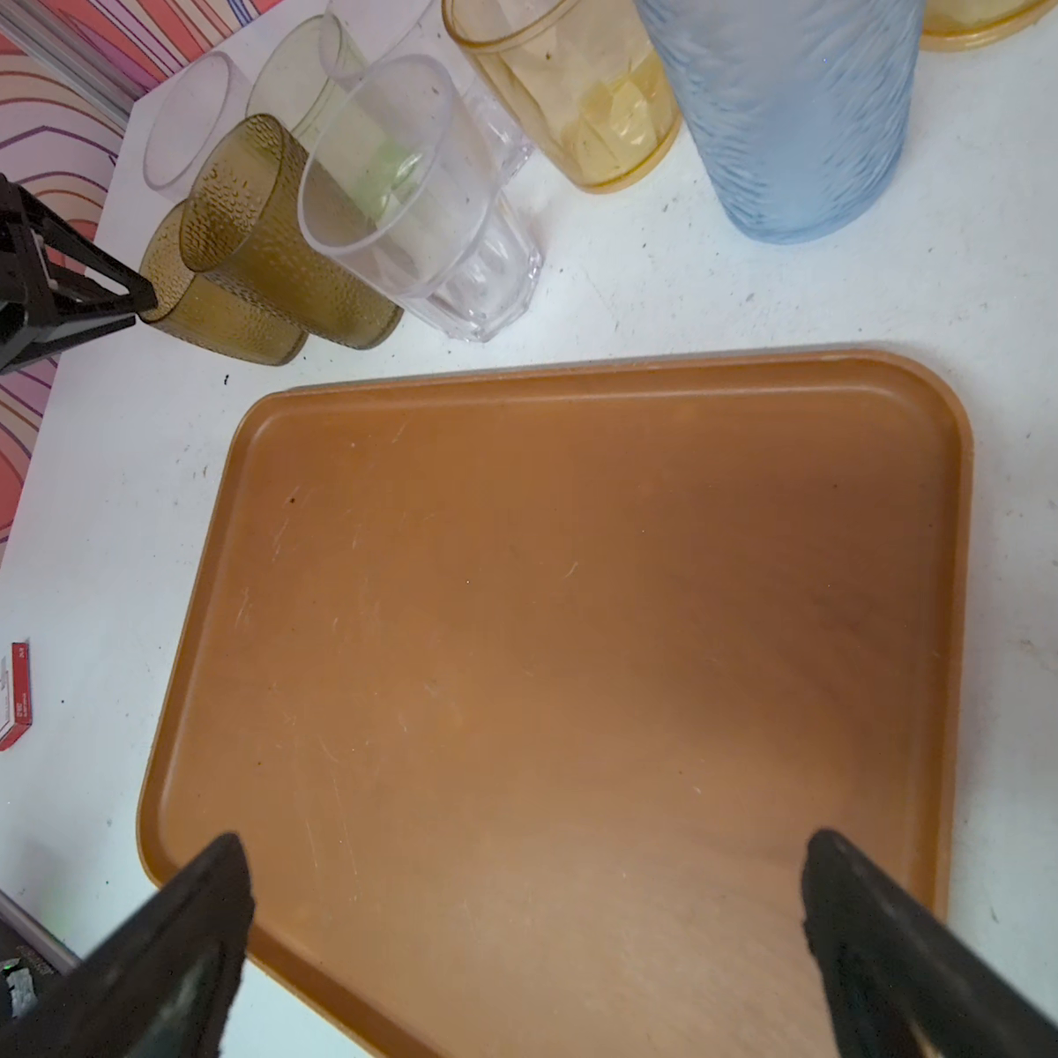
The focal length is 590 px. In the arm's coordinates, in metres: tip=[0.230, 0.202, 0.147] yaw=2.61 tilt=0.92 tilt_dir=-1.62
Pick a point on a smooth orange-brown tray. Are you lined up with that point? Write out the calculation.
Smooth orange-brown tray: at (570, 644)
Going straight down, the gripper lands at: (709, 794)
Gap right in the picture ~ -0.050 m
Gap up in the picture ~ 0.050 m
Picture right, in the arm's axes = (cos(yaw), sin(yaw)) = (cos(2.61), sin(2.61)) = (-0.862, 0.507)
Picture up, in the arm's axes = (-sin(yaw), cos(yaw)) = (-0.507, -0.862)
Move = gap right * picture right + gap up * picture up = -0.050 * (-0.862, 0.507) + 0.050 * (-0.507, -0.862) = (0.018, -0.068) m
New position = tip + move = (0.230, 0.202) + (0.018, -0.068) = (0.248, 0.134) m
Length of the move = sqrt(0.018**2 + (-0.068)**2) = 0.070 m
Lined up (within 0.02 m)? 0.070 >= 0.02, so no
